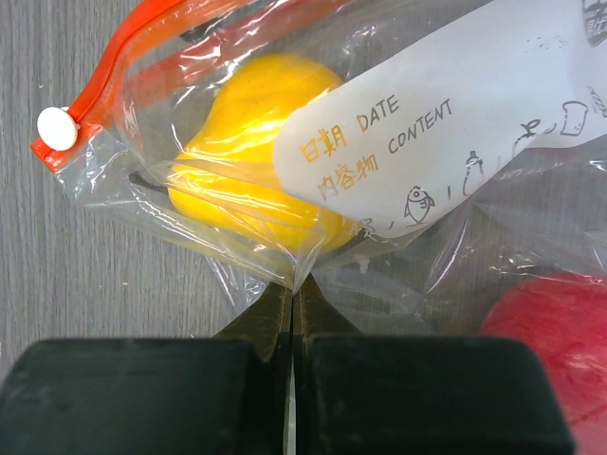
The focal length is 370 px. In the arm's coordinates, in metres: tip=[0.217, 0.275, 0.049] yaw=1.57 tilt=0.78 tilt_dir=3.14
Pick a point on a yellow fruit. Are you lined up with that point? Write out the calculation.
Yellow fruit: at (277, 84)
Going straight down, the gripper lands at: (293, 259)
Gap right in the image ≈ -0.005 m
Gap up in the image ≈ 0.070 m
Image right, in the arm's axes = (cos(yaw), sin(yaw)) = (cos(1.57), sin(1.57)) = (0.001, 1.000)
Image up, in the arm's axes = (-sin(yaw), cos(yaw)) = (-1.000, 0.001)
Move = gap right * image right + gap up * image up = -0.005 * (0.001, 1.000) + 0.070 * (-1.000, 0.001) = (-0.070, -0.005) m
Target = tip + move = (0.217, 0.275) + (-0.070, -0.005) = (0.147, 0.270) m
Distance to move = sqrt((-0.070)^2 + (-0.005)^2) = 0.070 m
Lined up (within 0.02 m)? 0.070 >= 0.02, so no
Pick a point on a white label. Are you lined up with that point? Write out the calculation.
White label: at (391, 151)
Going straight down, the gripper lands at: (293, 259)
Gap right in the image ≈ 0.027 m
Gap up in the image ≈ 0.044 m
Image right, in the arm's axes = (cos(yaw), sin(yaw)) = (cos(1.57), sin(1.57)) = (0.001, 1.000)
Image up, in the arm's axes = (-sin(yaw), cos(yaw)) = (-1.000, 0.001)
Move = gap right * image right + gap up * image up = 0.027 * (0.001, 1.000) + 0.044 * (-1.000, 0.001) = (-0.044, 0.027) m
Target = tip + move = (0.217, 0.275) + (-0.044, 0.027) = (0.173, 0.302) m
Distance to move = sqrt((-0.044)^2 + 0.027^2) = 0.052 m
Lined up (within 0.02 m)? 0.052 >= 0.02, so no
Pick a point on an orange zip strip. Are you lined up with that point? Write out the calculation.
Orange zip strip: at (175, 16)
Going straight down, the gripper lands at: (293, 259)
Gap right in the image ≈ -0.035 m
Gap up in the image ≈ 0.087 m
Image right, in the arm's axes = (cos(yaw), sin(yaw)) = (cos(1.57), sin(1.57)) = (0.001, 1.000)
Image up, in the arm's axes = (-sin(yaw), cos(yaw)) = (-1.000, 0.001)
Move = gap right * image right + gap up * image up = -0.035 * (0.001, 1.000) + 0.087 * (-1.000, 0.001) = (-0.087, -0.035) m
Target = tip + move = (0.217, 0.275) + (-0.087, -0.035) = (0.130, 0.240) m
Distance to move = sqrt((-0.087)^2 + (-0.035)^2) = 0.094 m
Lined up (within 0.02 m)? 0.094 >= 0.02, so no
